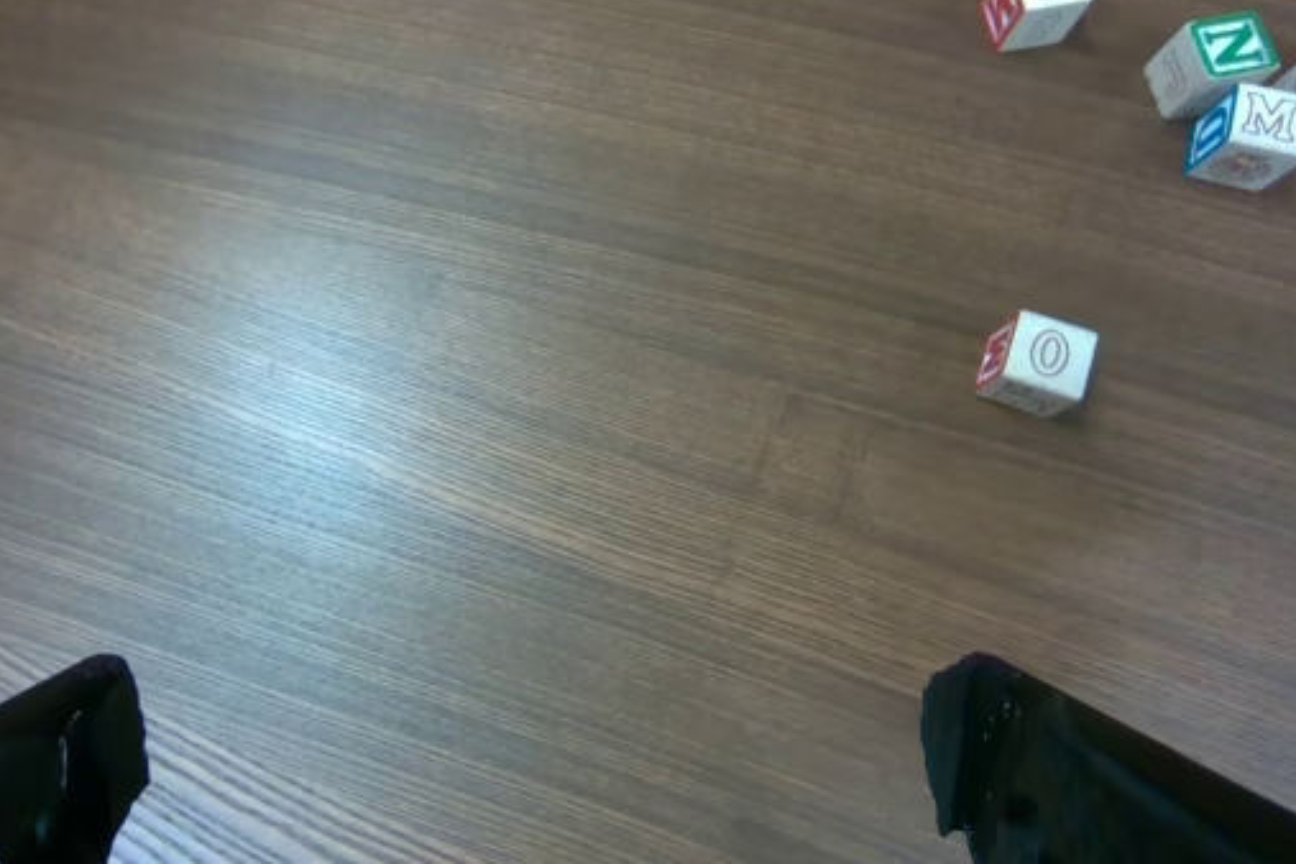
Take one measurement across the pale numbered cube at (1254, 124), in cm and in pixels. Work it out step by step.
Real size ≈ 4.3 cm
Edges: (1241, 189), (1262, 89)
Size in the image = √((1262 − 1241)² + (189 − 89)²) = 102 px
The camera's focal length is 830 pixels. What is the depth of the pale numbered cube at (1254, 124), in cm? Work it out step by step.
Depth = focal length × real size / size in the image = 830 × 4.3 / 102 = 35.0 cm
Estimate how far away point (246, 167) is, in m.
0.413
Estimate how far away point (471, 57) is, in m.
0.423
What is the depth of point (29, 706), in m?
0.078
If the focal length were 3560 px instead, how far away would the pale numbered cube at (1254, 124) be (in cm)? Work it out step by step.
Depth = focal length × real size / size in the image = 3560 × 4.3 / 102 = 150.1 cm
